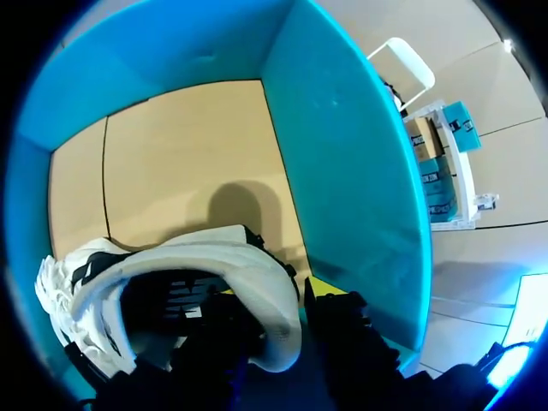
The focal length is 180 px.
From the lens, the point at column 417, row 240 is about 0.069m away.
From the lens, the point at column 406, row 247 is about 0.076m away.
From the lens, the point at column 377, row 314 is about 0.104m away.
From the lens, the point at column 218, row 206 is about 0.165m away.
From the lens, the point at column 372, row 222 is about 0.097m away.
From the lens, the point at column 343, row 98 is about 0.088m away.
